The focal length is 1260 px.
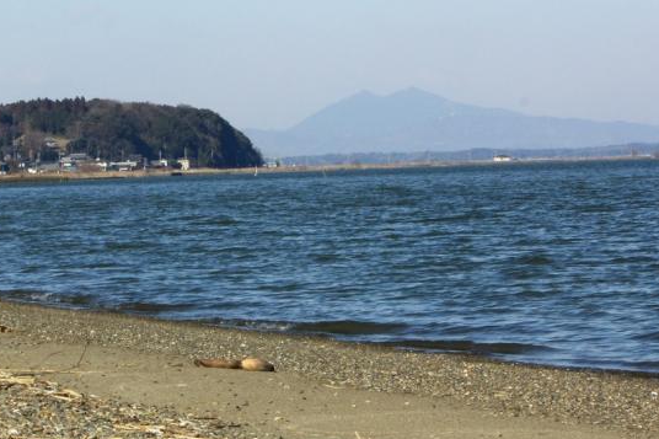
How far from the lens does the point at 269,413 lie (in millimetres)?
10927

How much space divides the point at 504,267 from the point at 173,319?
10749 mm

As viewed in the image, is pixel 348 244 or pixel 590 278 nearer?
pixel 590 278

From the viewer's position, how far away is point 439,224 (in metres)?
48.9

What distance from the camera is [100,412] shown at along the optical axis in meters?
9.57

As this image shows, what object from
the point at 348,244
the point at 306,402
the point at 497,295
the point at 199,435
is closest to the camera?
the point at 199,435

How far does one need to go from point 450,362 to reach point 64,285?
13101mm

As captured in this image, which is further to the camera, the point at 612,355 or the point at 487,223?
the point at 487,223

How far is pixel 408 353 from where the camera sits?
16.3 metres

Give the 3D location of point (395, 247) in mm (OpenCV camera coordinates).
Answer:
(1852, 812, 35988)

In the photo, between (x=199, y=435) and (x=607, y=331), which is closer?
(x=199, y=435)

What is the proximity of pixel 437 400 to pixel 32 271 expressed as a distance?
1990cm

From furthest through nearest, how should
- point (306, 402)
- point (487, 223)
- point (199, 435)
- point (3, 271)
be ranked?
point (487, 223) > point (3, 271) > point (306, 402) > point (199, 435)

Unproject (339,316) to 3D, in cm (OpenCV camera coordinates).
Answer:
(17, 160, 2066)

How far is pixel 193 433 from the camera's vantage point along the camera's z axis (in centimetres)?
911

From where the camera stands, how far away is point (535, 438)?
406 inches

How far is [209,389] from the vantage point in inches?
477

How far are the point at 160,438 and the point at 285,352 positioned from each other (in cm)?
720

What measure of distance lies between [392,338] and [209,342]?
2.95 metres

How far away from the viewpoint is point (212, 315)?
21009 mm

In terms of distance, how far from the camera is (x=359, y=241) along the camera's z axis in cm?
3936

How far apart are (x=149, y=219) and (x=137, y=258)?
26347 mm

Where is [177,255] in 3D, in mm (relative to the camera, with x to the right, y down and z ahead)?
(-4238, 992, 34908)
